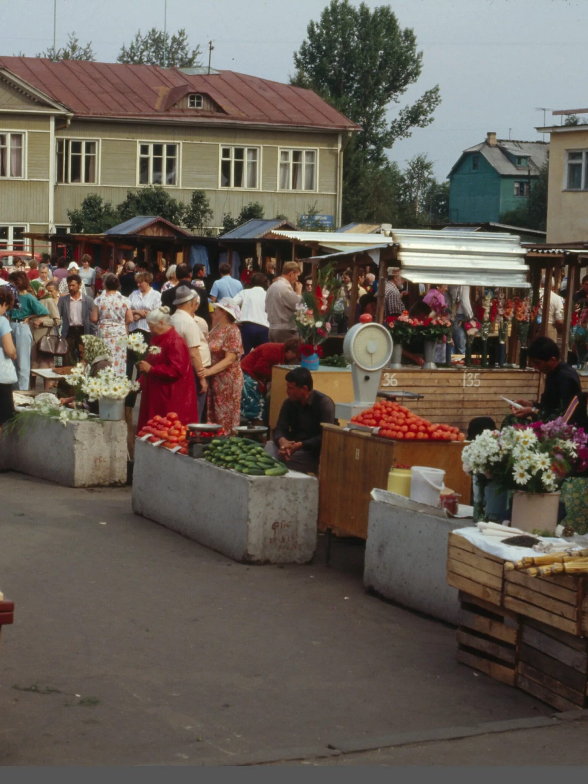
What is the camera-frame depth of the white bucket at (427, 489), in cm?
839.8
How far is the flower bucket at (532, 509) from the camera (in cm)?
760.9
